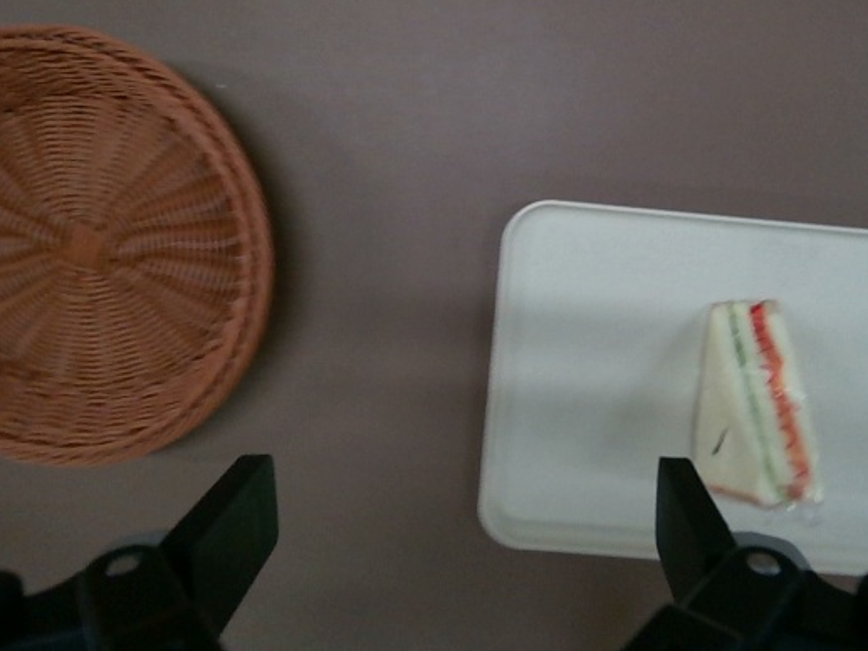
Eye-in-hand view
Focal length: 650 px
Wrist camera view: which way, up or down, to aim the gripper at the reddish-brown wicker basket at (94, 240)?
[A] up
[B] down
[A]
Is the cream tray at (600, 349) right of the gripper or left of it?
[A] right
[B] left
[A]
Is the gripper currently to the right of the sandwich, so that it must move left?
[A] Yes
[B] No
[B]
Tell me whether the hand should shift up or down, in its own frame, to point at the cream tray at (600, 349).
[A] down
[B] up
[A]
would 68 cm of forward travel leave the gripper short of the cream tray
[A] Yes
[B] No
[B]
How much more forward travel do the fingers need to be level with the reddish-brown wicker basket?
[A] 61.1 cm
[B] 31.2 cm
[B]
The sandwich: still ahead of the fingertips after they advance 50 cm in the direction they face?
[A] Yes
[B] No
[B]
